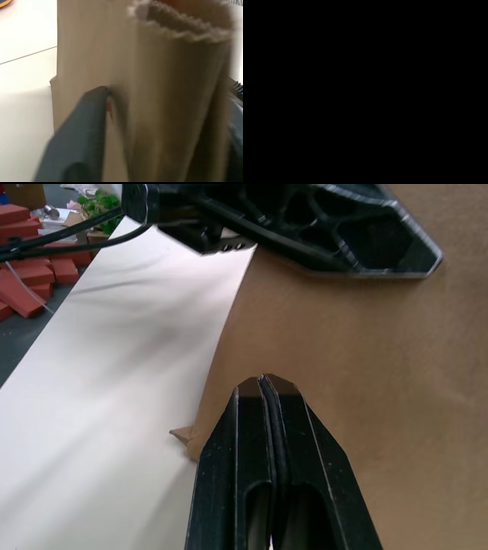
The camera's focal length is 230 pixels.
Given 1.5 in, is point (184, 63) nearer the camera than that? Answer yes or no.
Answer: No
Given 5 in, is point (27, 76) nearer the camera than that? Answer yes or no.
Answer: No
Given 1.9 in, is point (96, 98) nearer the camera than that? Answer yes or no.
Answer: No
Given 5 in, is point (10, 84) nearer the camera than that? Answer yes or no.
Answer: No
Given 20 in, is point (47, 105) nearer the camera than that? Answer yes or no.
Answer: Yes
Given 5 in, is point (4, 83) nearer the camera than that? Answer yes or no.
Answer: No
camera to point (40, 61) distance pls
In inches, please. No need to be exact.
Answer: Approximately 12 in.
